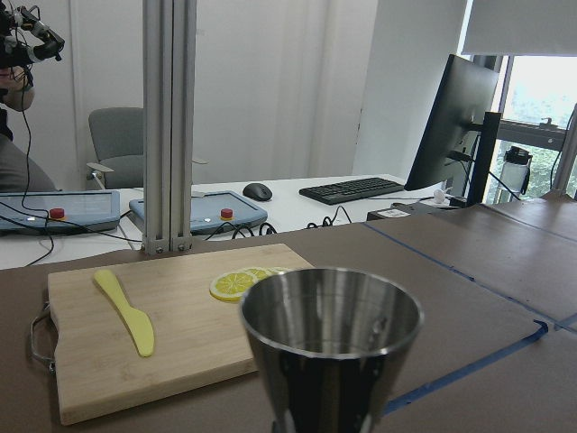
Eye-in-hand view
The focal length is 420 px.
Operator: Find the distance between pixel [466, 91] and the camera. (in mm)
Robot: about 1037 mm
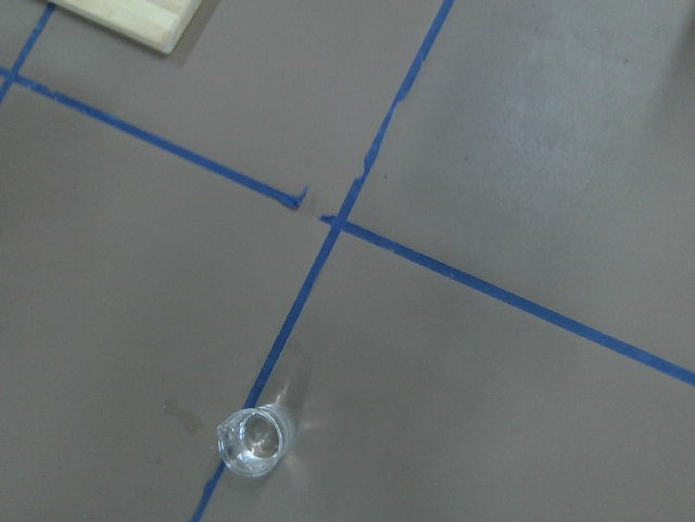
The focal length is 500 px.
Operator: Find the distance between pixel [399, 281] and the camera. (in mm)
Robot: about 447 mm
